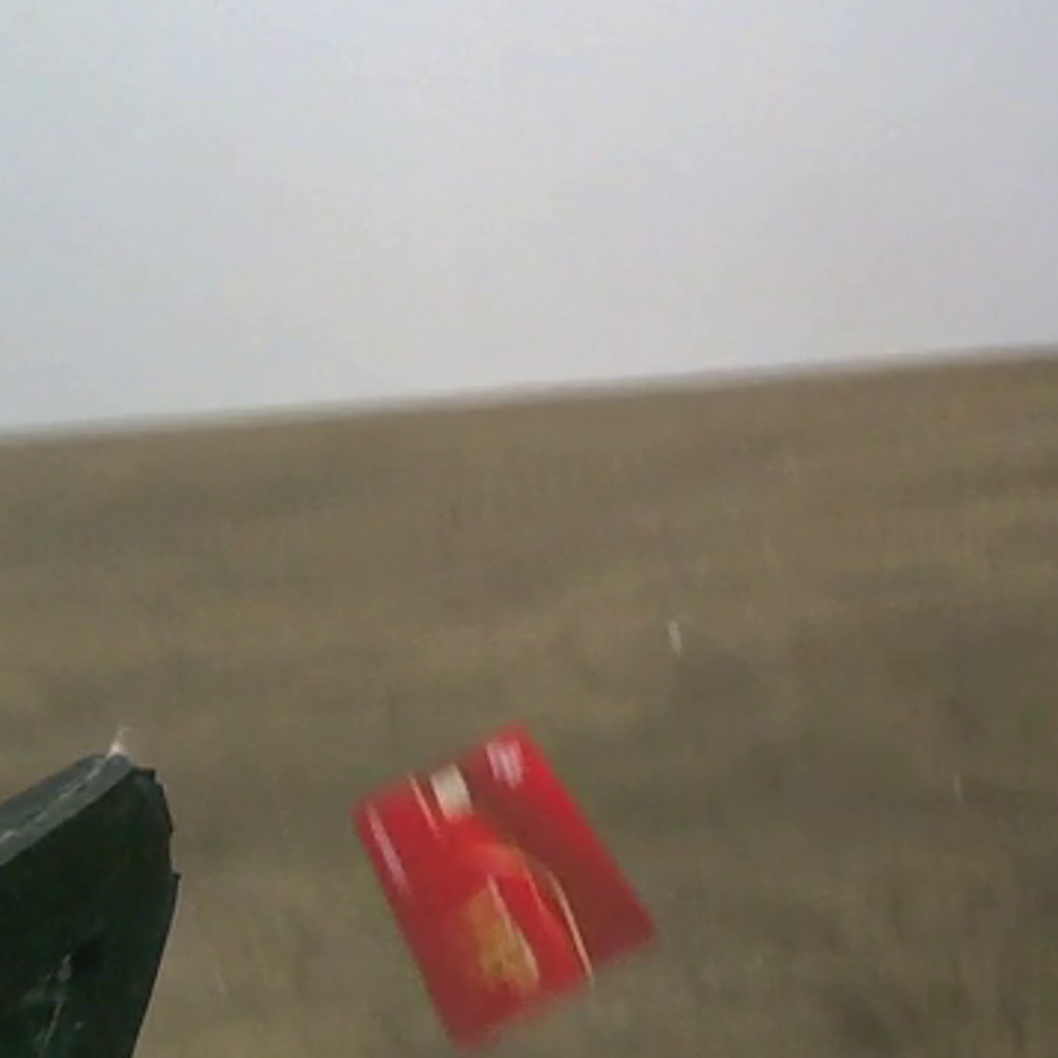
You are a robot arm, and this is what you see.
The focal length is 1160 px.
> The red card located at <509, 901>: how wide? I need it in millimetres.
54 millimetres
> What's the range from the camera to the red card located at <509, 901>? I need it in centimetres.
29.9 centimetres
